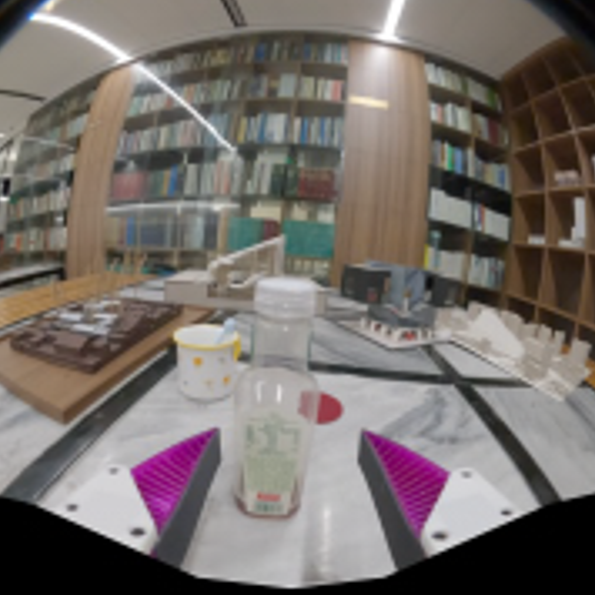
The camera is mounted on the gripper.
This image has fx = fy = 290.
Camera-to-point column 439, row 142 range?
The depth at point column 439, row 142 is 2121 millimetres.

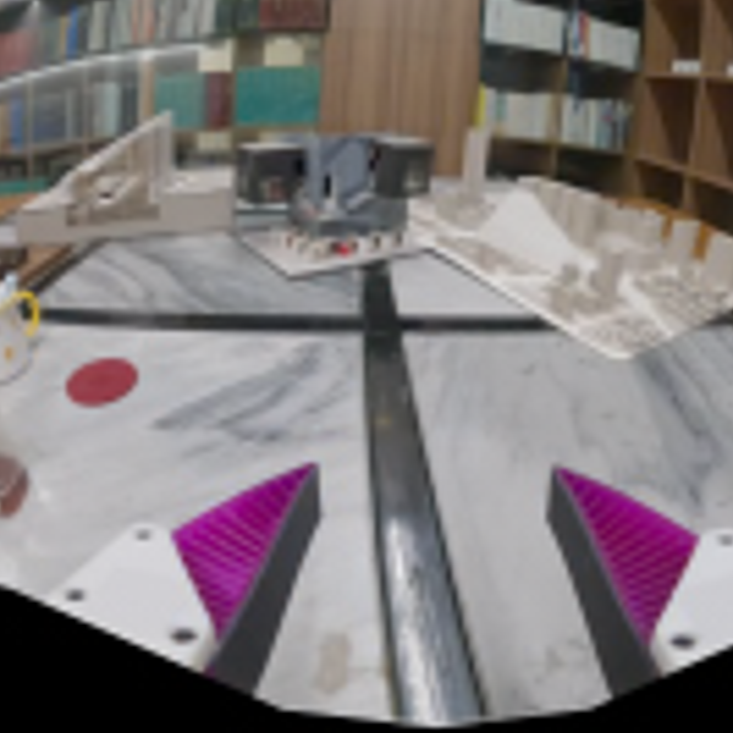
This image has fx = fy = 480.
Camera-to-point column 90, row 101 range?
The depth at point column 90, row 101 is 2017 millimetres.

